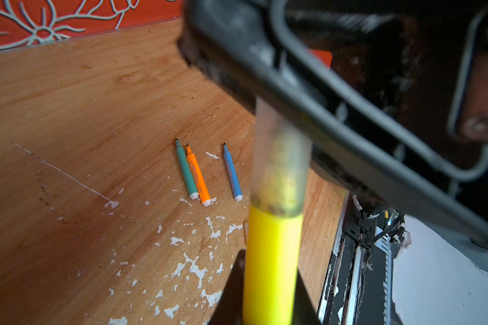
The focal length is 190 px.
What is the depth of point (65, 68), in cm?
38.2
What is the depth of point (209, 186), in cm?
35.2
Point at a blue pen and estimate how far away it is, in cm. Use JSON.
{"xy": [237, 191], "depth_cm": 35.1}
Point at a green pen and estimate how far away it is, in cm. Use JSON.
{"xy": [180, 154], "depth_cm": 35.4}
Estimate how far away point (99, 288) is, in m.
0.23
